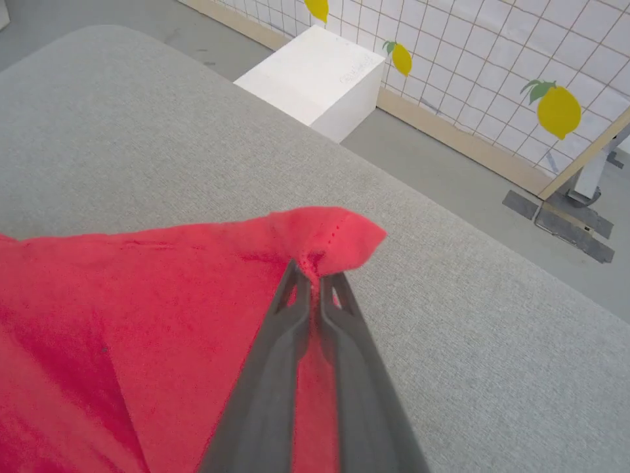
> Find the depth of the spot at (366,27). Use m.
The spot at (366,27) appears at a camera distance of 0.75 metres.
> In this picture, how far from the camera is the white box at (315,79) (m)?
From where the picture was taken, the white box at (315,79) is about 0.74 metres away.
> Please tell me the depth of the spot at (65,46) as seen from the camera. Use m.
In camera coordinates, the spot at (65,46) has a depth of 0.45 metres.
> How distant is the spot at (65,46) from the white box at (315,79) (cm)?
Measured in 3D, the distance from the white box at (315,79) to the spot at (65,46) is 48 centimetres.
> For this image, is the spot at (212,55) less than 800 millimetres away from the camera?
No.
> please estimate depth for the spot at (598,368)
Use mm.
The spot at (598,368) lies at roughly 266 millimetres from the camera.
